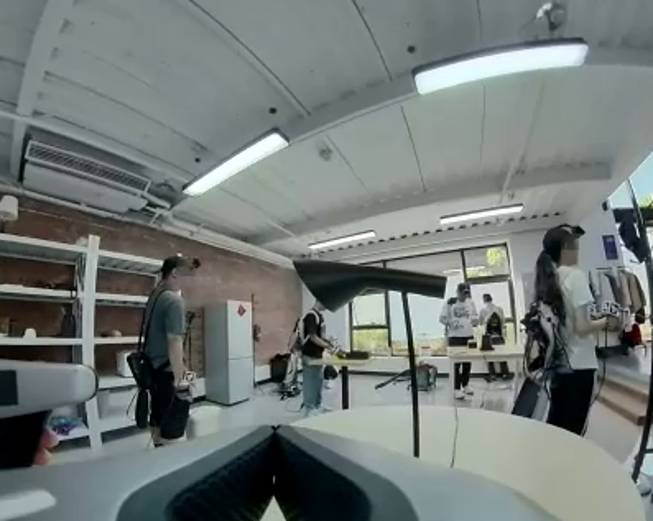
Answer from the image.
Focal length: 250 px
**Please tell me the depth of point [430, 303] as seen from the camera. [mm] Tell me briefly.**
The camera is separated from point [430, 303] by 4446 mm.

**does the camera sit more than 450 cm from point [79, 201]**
no

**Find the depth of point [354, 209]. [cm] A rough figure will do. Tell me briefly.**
Point [354, 209] has a depth from the camera of 355 cm.

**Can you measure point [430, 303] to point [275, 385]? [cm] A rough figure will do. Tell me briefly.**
As the crow flies, point [430, 303] to point [275, 385] is 308 cm.

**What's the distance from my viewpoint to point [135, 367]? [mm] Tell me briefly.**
From the viewpoint of this photo, point [135, 367] is 1064 mm away.

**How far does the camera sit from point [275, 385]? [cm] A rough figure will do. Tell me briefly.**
The distance from the camera to point [275, 385] is 356 cm.

